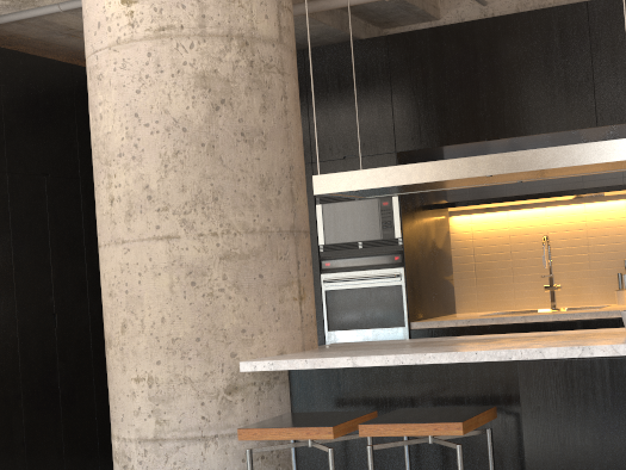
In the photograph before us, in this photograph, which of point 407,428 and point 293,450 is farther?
point 293,450

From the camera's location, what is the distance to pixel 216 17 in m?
5.13

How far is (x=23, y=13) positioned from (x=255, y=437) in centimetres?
360

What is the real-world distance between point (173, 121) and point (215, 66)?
1.08 ft

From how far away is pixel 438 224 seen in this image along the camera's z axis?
26.9 ft

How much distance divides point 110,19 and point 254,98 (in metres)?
0.79

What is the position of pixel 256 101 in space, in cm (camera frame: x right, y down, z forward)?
(-27, -65, 520)

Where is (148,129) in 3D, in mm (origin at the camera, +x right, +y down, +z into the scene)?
(-775, -500, 5112)

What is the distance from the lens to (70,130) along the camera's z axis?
309 inches

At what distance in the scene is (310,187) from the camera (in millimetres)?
7859

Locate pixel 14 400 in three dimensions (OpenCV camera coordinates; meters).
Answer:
(-1.94, 1.08, 7.12)

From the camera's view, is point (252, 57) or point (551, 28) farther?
point (551, 28)

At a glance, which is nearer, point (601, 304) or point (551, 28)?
point (551, 28)

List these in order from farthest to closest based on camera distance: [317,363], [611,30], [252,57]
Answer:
[611,30] > [252,57] > [317,363]

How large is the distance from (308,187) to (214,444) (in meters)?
3.18

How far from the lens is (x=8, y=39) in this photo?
771 cm

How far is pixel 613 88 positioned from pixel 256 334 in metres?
3.18

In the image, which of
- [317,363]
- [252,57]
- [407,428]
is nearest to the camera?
[407,428]

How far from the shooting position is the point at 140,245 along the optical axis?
16.8 ft

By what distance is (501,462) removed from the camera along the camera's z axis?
4691 mm

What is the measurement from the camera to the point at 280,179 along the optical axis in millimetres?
5268

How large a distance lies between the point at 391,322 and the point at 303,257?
231 cm

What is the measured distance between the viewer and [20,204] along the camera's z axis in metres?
7.33
